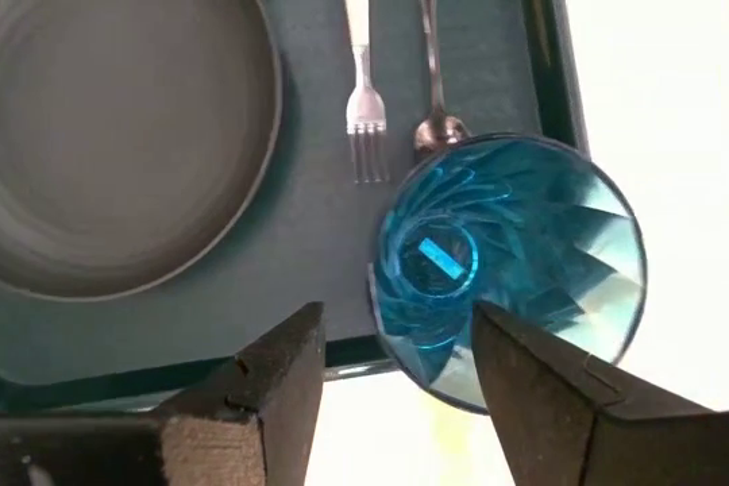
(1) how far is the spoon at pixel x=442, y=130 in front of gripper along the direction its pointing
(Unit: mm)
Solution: 206
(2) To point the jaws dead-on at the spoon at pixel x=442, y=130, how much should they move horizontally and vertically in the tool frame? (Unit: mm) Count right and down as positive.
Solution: (44, -23)
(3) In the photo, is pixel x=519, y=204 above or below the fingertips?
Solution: Above.
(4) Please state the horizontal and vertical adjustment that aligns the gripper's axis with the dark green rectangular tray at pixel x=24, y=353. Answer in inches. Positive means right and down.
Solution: (-9.8, 4.9)
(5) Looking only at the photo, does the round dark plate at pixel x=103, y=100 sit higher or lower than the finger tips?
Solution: Higher.
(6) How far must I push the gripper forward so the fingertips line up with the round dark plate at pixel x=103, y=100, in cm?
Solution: 22.4
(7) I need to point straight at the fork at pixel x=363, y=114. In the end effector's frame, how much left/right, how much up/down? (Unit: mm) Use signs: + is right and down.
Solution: (-9, -33)
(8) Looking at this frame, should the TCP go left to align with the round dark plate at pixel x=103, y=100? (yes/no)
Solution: Yes.
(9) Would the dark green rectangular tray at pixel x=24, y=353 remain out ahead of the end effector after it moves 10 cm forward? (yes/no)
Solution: Yes.
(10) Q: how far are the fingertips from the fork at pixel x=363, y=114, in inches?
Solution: 8.6
